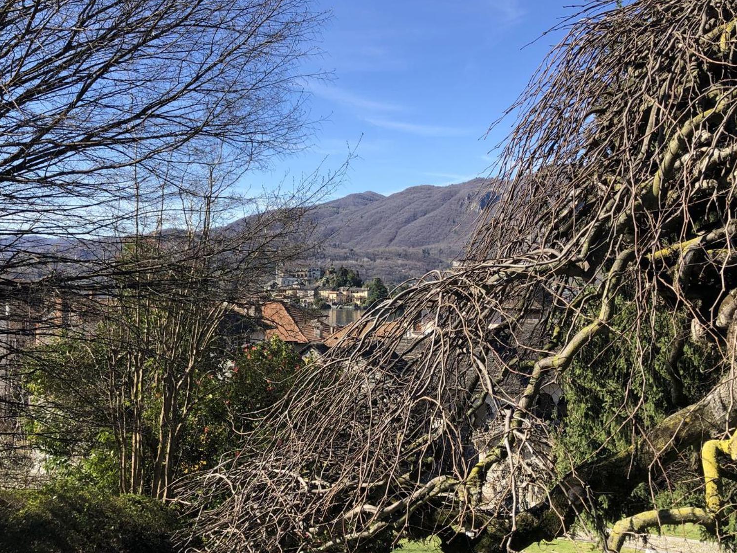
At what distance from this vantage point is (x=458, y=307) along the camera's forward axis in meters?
3.52

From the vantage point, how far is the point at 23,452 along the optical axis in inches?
300

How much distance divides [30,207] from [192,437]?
232 inches

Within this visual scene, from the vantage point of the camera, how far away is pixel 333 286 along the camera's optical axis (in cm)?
2279

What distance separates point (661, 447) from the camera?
3.60 meters

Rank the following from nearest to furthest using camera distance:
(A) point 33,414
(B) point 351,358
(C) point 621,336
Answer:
1. (C) point 621,336
2. (B) point 351,358
3. (A) point 33,414

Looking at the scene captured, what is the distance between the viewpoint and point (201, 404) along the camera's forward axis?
1009cm

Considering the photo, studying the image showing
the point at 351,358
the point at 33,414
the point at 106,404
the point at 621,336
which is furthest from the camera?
the point at 106,404

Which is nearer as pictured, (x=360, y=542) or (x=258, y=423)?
(x=360, y=542)

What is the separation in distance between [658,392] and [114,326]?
23.7ft

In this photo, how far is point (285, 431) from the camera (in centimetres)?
436

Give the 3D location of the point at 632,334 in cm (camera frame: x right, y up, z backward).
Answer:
(141, -31, -373)

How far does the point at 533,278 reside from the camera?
3.68 m

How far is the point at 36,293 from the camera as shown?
476cm

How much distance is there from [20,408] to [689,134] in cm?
507

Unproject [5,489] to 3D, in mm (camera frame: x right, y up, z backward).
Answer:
(-3744, -2196, -6929)

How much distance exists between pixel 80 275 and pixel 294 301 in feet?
19.9

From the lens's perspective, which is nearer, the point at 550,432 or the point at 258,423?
the point at 550,432

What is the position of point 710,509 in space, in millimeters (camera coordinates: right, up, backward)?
(1509, -1032, -3104)

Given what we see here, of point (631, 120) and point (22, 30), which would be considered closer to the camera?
point (631, 120)

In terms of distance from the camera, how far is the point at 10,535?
6321 millimetres

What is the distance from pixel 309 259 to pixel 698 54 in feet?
25.3

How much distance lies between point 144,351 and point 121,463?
4.00 meters
